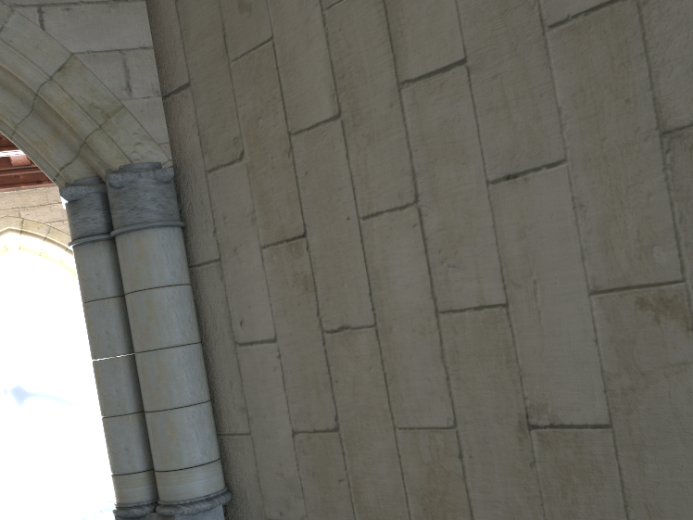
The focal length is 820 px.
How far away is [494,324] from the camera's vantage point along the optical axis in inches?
90.5

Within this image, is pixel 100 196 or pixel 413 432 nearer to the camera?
pixel 413 432

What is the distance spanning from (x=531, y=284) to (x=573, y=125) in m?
0.42

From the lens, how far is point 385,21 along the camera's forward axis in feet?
8.24

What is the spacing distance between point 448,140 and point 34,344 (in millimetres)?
8945

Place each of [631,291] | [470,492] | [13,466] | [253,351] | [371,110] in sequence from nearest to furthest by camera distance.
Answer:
[631,291]
[470,492]
[371,110]
[253,351]
[13,466]

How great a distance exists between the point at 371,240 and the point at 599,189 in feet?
2.57

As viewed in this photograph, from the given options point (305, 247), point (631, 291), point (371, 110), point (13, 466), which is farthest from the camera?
point (13, 466)

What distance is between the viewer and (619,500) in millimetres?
2059

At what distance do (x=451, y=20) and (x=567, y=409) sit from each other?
1112 millimetres

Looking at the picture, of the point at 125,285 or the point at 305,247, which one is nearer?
the point at 305,247

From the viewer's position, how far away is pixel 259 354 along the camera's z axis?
3.04 metres

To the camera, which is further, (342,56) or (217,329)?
(217,329)

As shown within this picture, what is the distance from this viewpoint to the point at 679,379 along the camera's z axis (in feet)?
6.36

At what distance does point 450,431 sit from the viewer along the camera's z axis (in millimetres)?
2429

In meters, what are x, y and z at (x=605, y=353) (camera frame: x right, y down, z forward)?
(0.66, 0.24, 2.07)

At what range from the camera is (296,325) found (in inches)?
114

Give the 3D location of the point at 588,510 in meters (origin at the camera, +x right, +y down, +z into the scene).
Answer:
(0.64, 0.66, 2.12)

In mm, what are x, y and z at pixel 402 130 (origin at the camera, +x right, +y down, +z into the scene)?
(167, -385, 2492)

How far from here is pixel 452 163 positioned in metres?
2.37

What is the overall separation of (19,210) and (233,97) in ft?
20.5

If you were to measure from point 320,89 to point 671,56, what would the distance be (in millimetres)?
1156

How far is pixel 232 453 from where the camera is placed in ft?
10.5
